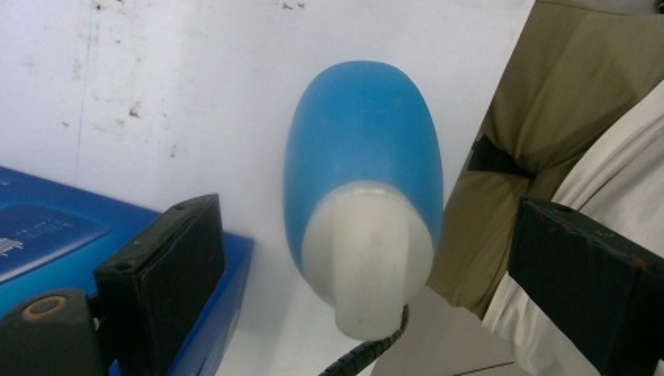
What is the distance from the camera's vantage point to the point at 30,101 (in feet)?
0.893

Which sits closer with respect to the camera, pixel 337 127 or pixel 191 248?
pixel 191 248

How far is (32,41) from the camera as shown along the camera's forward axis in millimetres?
260

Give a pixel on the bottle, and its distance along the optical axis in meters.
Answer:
(360, 148), 0.098 meters

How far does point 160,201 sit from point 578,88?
0.417 m

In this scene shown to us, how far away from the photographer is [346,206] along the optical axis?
8.5cm

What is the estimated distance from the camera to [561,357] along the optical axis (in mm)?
358

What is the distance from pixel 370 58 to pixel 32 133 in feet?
0.931

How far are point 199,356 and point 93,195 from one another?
179 mm

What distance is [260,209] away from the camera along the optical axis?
0.289m

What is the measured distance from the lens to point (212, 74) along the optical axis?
261 millimetres

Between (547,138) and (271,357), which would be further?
(547,138)

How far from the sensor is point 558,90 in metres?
0.351

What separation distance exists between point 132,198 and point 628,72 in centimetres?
47.4

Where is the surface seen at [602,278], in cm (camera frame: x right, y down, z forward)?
(5.4, 1.8, 6.7)

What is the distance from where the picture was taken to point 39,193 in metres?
0.265

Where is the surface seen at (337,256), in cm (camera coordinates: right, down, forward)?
(0.2, 1.6, 8.0)

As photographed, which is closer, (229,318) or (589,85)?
(229,318)
